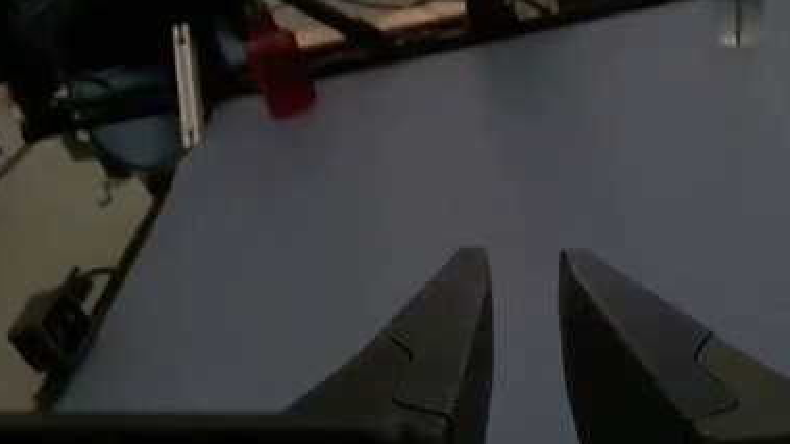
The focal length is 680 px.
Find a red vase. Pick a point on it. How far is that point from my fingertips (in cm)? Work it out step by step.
Where the fingertips would meet: at (529, 276), depth ≈ 10.9 cm
Red vase: at (276, 59), depth ≈ 76.5 cm
Ahead = object depth - fingertip depth = 76.5 - 10.9 = 65.6 cm
Right of the fingertips ≈ -22.2 cm
Down from the fingertips ≈ -13.4 cm
Distance = √(ahead² + right² + down²) = √(65.6² + (-22.2)² + (-13.4)²) = 70.5 cm
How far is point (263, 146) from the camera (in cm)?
74.9
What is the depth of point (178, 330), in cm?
52.7
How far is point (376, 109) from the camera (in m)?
0.764
